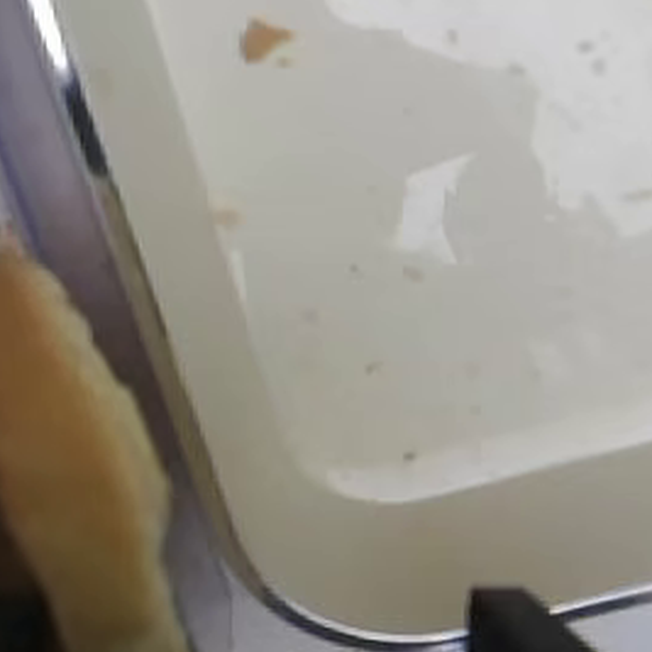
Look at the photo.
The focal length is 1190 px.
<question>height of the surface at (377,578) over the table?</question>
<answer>Its height is 0.017 metres.</answer>
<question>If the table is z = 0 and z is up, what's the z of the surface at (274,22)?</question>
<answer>It's 0.000 metres up.</answer>
